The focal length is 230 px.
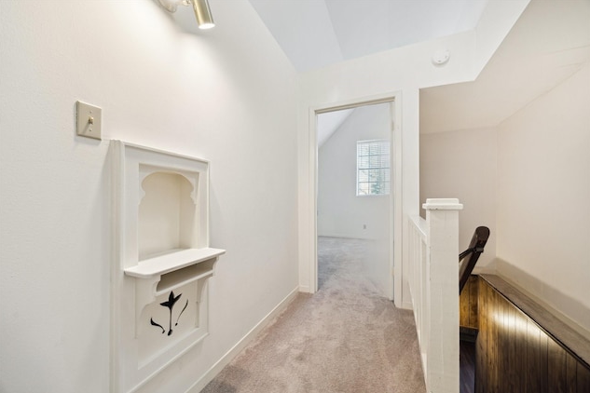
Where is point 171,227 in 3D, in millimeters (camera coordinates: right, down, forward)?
(-609, 153, 1108)

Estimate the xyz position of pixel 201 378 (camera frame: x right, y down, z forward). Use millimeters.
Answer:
(-498, 973, 1208)

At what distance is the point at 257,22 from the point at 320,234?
17.4 feet

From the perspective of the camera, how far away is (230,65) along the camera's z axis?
1.46 metres

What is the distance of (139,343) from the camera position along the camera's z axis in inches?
35.8

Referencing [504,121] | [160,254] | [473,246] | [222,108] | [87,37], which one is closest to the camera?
[87,37]

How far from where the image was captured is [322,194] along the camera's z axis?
632 centimetres

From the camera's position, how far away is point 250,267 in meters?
1.65

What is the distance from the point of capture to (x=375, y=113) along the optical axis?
5.72 meters

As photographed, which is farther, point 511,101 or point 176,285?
point 511,101

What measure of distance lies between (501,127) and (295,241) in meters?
3.06

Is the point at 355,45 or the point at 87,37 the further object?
the point at 355,45

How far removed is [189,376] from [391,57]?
113 inches

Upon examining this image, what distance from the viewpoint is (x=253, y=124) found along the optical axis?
5.61ft

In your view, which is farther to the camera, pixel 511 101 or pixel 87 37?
pixel 511 101

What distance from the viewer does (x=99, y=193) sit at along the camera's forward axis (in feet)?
2.62

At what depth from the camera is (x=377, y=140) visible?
18.8 feet

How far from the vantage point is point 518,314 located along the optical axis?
1.78 m

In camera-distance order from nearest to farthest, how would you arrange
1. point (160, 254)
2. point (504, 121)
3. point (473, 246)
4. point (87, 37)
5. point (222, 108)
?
point (87, 37) < point (160, 254) < point (222, 108) < point (473, 246) < point (504, 121)

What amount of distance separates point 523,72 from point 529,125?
3.10ft

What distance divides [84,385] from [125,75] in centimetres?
111

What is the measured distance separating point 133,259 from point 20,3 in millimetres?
824

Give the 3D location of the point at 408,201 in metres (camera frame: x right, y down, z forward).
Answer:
(1.06, 0.05, 2.12)
